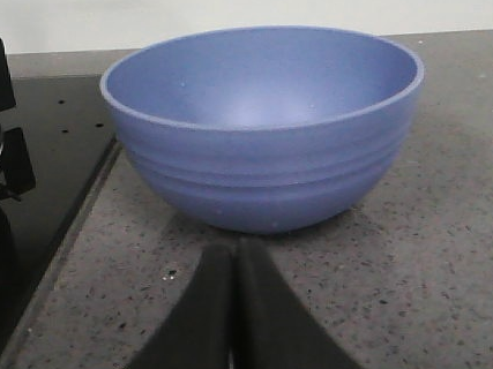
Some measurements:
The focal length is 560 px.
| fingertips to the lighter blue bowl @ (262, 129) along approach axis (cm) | 9 |
